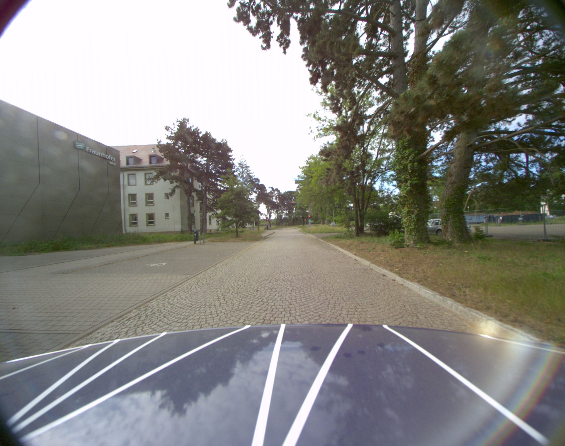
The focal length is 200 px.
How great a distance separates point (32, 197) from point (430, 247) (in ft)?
80.7

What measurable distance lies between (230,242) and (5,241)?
14485 millimetres

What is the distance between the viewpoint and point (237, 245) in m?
17.8

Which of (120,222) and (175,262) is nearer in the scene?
(175,262)

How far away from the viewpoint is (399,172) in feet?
25.5

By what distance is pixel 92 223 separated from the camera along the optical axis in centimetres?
1841

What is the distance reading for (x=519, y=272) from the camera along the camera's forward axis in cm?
465

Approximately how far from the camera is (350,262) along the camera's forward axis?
8.63 meters

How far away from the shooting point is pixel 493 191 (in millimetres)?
12341

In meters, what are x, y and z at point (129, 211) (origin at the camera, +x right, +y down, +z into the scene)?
(-26.16, -2.32, 33.68)

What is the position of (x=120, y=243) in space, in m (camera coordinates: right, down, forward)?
(-14.02, 1.54, 17.04)

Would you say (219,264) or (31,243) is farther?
(31,243)

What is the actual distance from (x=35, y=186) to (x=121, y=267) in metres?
12.9

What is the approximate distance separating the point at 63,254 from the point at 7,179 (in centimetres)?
620

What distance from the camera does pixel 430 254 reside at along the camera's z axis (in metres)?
7.11

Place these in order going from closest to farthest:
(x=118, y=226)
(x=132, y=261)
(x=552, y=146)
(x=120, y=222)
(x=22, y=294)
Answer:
(x=22, y=294)
(x=132, y=261)
(x=552, y=146)
(x=118, y=226)
(x=120, y=222)

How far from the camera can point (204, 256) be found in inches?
468

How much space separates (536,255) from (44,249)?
24.6 metres

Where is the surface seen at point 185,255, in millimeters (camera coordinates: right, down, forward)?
(-6201, 1885, 12518)

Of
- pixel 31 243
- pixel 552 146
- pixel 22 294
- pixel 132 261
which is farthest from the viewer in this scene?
pixel 31 243

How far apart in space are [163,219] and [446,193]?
3700cm

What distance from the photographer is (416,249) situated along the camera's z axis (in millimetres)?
7695

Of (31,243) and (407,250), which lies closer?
(407,250)
